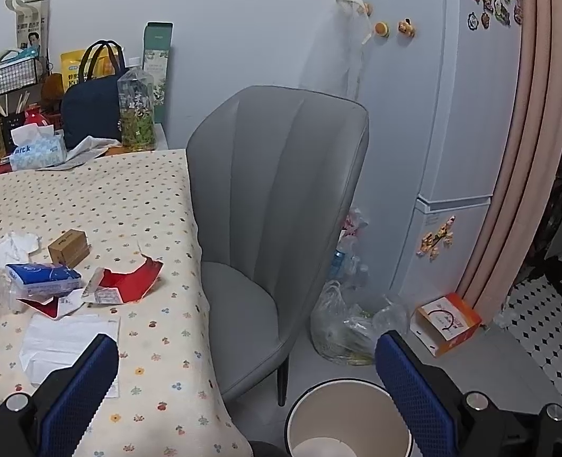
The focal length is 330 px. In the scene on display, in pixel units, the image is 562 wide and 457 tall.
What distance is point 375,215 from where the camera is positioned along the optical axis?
1224 mm

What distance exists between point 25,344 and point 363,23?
4.239 feet

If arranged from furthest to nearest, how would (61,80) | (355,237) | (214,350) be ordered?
1. (355,237)
2. (61,80)
3. (214,350)

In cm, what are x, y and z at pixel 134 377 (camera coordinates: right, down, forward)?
(-11.5, 12.0, 22.2)

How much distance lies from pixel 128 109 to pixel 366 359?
43.10 inches

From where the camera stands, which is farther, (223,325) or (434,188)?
(434,188)

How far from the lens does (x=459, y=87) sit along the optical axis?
2.605 feet

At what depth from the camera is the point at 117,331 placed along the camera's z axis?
0.260m

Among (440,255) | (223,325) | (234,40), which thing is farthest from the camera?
(440,255)

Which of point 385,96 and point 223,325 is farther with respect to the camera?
point 385,96

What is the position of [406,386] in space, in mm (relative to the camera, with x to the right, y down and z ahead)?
(39, 47, 86)

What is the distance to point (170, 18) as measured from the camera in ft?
3.003

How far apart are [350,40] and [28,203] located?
1.190 meters

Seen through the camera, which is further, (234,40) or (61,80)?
(234,40)

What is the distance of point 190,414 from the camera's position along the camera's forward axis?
20.4 cm

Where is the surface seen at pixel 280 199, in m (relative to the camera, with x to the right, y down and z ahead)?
(-0.001, -0.063, 0.718)

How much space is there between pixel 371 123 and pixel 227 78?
1.825 feet

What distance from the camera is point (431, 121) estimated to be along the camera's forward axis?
89.3 centimetres

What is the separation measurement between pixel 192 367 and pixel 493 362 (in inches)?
55.30

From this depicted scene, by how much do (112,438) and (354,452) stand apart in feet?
2.261

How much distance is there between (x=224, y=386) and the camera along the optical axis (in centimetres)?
53.9

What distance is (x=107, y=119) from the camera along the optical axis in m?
0.715

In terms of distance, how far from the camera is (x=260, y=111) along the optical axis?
75.2cm
